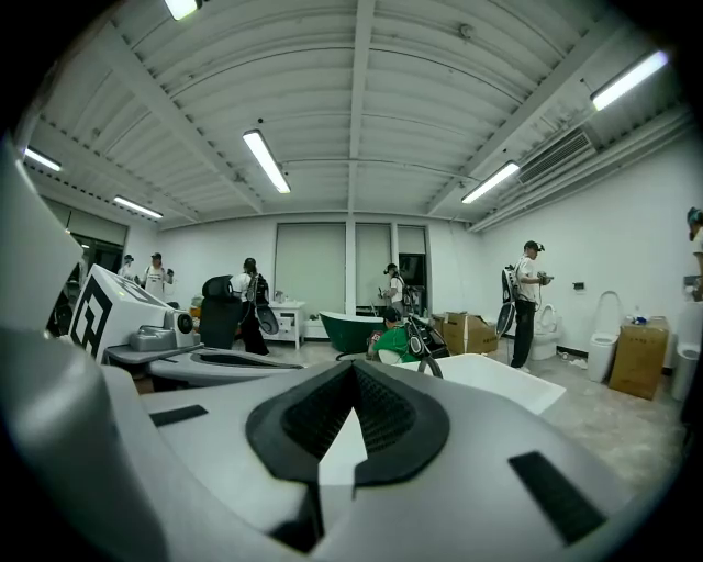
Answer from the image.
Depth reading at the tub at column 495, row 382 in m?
0.79 m from the camera.
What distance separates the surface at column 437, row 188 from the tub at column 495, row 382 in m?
Around 3.16 m, point to point.
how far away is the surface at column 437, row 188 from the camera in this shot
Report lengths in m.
2.71 m from the camera.
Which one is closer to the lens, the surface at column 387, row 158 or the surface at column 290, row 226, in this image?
The surface at column 387, row 158 is nearer.
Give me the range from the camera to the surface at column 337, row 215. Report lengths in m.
The camera is 3.60 m from the surface at column 337, row 215.
